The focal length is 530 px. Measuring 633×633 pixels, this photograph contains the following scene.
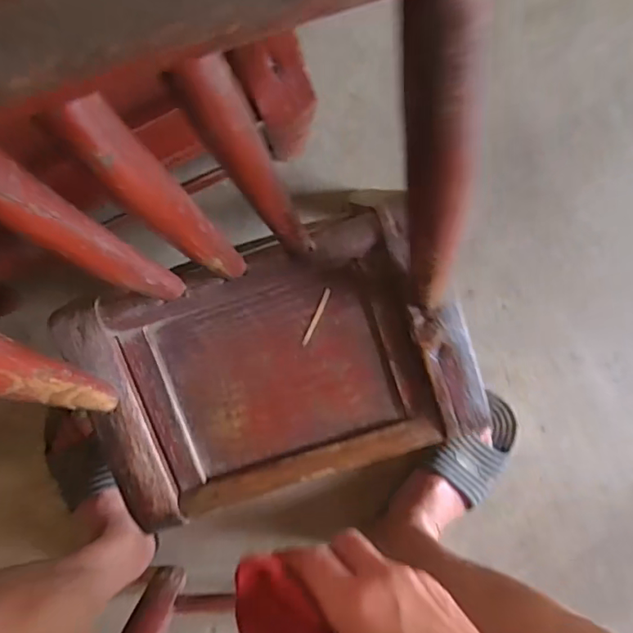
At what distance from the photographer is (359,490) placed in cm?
79.4

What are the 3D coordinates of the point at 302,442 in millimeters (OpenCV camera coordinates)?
(-14, 120, 509)

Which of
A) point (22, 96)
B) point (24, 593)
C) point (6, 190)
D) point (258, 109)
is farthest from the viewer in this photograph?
point (24, 593)

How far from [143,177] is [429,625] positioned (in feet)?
0.860

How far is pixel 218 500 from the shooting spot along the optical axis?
1.668 feet

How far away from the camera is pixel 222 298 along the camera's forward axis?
0.476m

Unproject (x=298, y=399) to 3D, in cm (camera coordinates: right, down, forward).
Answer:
(-1.7, 7.8, 50.2)

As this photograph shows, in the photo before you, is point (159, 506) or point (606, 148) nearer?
point (159, 506)

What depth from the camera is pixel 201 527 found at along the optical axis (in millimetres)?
813

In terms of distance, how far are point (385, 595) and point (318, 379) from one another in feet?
0.774

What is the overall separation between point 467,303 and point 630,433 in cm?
31.2

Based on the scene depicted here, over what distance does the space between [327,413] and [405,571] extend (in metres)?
0.210

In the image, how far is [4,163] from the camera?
209 millimetres

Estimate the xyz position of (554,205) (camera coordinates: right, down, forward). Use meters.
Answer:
(0.321, -0.149, 0.718)

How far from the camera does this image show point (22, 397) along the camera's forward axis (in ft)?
1.140

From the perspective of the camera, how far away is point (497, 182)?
70.6 centimetres

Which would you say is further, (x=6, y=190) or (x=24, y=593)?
(x=24, y=593)

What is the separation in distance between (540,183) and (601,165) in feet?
0.270

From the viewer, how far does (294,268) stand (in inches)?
18.65

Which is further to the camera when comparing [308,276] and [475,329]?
[475,329]

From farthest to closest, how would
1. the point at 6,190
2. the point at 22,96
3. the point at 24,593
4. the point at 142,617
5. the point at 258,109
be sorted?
the point at 142,617
the point at 24,593
the point at 258,109
the point at 6,190
the point at 22,96

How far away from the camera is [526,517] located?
775 mm

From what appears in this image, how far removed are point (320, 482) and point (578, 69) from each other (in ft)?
2.197
